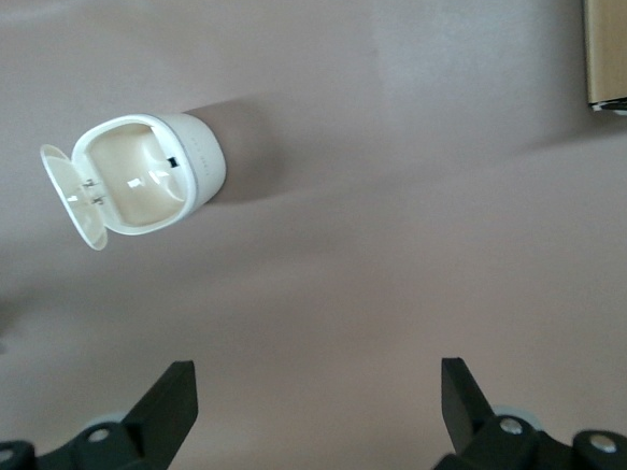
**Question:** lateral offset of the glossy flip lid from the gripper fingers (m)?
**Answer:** 0.277m to the left

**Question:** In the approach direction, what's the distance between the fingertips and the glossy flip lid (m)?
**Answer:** around 0.270m

